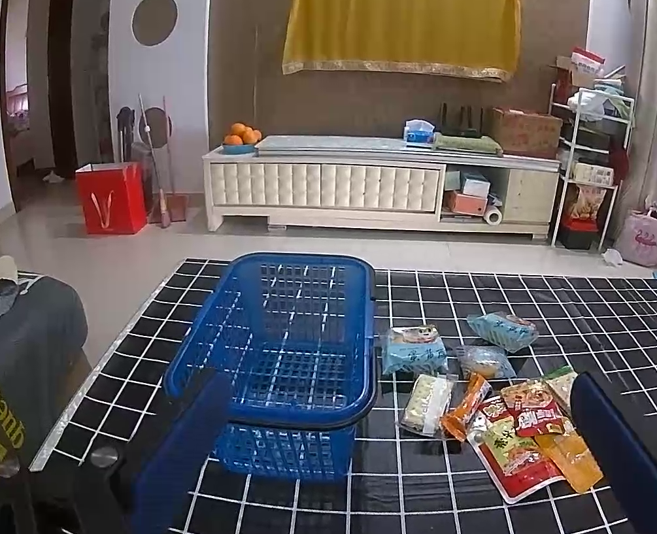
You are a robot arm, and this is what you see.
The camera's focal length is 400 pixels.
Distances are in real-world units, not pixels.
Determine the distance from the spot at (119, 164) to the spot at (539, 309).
2.07 meters
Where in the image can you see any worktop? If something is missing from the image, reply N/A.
(457, 533)
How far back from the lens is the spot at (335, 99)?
1.99 meters
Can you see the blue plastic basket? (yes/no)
yes
